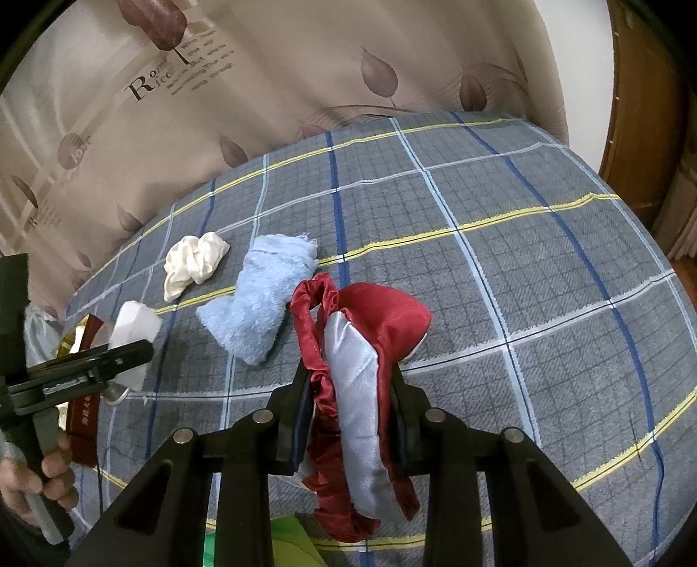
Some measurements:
Question: Checking: how far is the cream scrunchie at (194, 262) from my camera right now? Roughly is fine. Tell me briefly.
Answer: Maybe 26 cm.

Question: Could you check if the light blue fluffy cloth at (266, 297) is closer to the camera than 30 cm? Return a boolean.
Answer: true

Question: Tell me how far into the scene the grey plaid cloth at (501, 271) sits, measured from the camera. Roughly is fine. Answer in a sentence.
Answer: The camera is 18 cm from the grey plaid cloth at (501, 271).

Question: What's the camera depth reading for the point at (357, 437)? Roughly is fine. Tell me briefly.
Answer: Somewhere near 8 cm.

Question: Please compare the point at (426, 161) and the point at (156, 328) and say which is nearer to the camera. Answer in a sentence.
Answer: It's the point at (156, 328).

